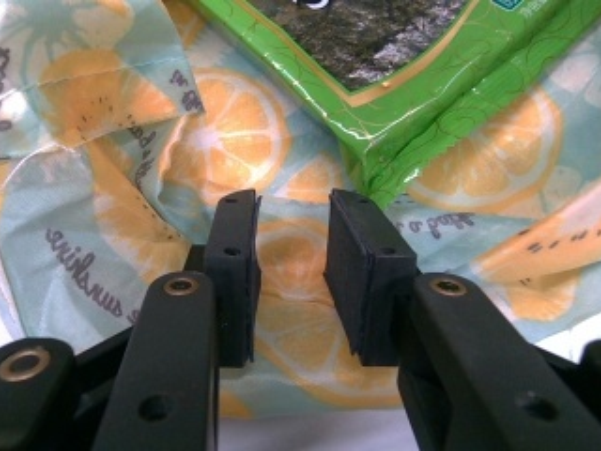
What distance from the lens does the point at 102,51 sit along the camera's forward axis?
3.50 inches

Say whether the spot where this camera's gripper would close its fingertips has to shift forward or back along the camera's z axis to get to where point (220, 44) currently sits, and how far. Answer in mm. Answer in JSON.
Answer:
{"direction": "forward", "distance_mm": 21}

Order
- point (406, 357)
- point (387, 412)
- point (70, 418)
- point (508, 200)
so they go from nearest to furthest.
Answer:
point (70, 418)
point (406, 357)
point (387, 412)
point (508, 200)

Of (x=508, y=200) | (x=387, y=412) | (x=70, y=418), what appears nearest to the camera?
(x=70, y=418)

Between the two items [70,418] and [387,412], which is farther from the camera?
[387,412]

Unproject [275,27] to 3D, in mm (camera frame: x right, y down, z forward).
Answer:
(-7, -56, 115)

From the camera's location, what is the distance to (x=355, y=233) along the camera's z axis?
0.080m

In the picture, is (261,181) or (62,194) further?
(261,181)

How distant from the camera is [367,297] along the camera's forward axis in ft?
0.252

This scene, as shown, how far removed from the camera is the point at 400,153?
109 mm

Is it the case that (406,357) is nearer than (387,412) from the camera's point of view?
Yes

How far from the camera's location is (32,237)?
0.239 ft

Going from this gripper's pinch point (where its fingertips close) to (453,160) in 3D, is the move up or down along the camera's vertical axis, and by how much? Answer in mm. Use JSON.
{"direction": "up", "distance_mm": 20}

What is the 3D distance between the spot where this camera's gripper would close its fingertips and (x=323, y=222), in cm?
0.8

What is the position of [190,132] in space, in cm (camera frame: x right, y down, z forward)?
(-3.2, -2.7, 11.7)

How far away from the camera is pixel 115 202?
0.076 metres

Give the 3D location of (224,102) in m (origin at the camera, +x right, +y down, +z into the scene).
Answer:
(-0.024, -0.039, 0.128)

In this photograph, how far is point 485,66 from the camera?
115 mm

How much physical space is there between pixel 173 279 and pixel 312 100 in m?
0.062

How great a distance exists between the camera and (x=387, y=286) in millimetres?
76

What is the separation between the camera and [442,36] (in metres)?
0.117

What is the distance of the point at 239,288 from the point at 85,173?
3.9 cm

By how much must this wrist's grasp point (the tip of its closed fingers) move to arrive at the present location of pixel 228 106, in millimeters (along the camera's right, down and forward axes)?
(-24, -40, 16)

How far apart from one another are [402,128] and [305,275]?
45 millimetres

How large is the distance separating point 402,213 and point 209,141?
2.42 inches

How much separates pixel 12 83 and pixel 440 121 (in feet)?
0.327

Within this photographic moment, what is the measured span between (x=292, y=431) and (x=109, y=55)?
10.1cm
